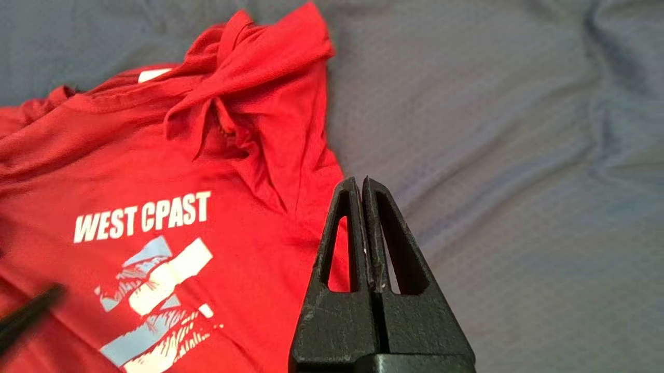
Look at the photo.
Depth to the knotted sleeve near x=249, y=94, please.
Answer: around 25.6 cm
Depth to point x=524, y=113, please.
Answer: around 24.8 cm
Depth to point x=213, y=82, please.
Answer: around 24.8 cm
